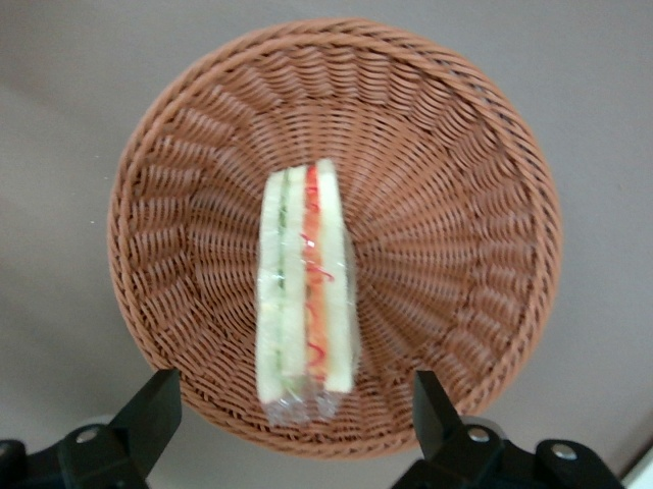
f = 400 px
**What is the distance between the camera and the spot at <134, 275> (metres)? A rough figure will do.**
0.27 metres

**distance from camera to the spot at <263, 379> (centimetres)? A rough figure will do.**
20 centimetres

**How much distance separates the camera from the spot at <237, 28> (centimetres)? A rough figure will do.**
28 centimetres

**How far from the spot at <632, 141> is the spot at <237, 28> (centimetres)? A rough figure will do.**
29 centimetres

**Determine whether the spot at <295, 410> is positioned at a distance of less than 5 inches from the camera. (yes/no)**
no

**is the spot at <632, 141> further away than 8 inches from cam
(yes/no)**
yes

